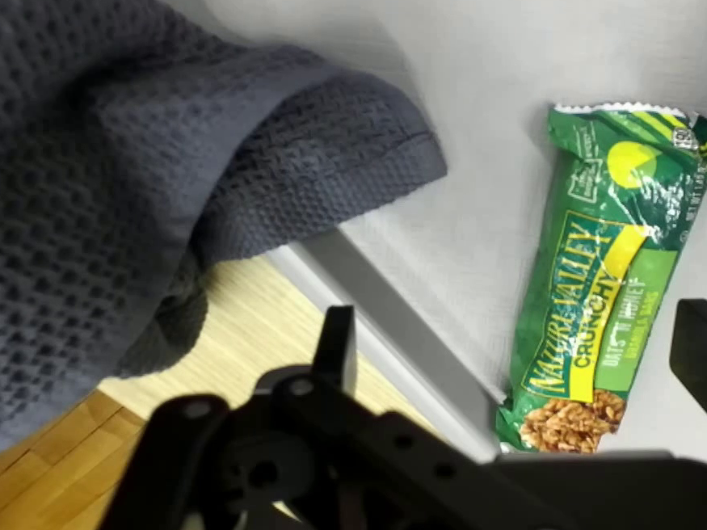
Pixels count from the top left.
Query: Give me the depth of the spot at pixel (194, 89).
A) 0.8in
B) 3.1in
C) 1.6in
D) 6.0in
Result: D)
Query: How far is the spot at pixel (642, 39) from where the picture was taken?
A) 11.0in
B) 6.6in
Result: B)
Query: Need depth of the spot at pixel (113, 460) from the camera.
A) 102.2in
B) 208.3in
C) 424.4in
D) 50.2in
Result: D)
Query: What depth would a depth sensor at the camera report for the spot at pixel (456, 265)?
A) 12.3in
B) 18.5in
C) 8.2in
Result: C)
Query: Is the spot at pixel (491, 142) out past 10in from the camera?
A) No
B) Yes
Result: A)
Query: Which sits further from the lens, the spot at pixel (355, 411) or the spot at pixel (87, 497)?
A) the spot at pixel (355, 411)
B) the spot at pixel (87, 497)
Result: B)
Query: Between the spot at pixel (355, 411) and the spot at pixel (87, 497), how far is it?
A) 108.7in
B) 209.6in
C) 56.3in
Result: C)
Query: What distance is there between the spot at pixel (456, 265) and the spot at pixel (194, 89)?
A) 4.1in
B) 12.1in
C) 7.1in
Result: A)
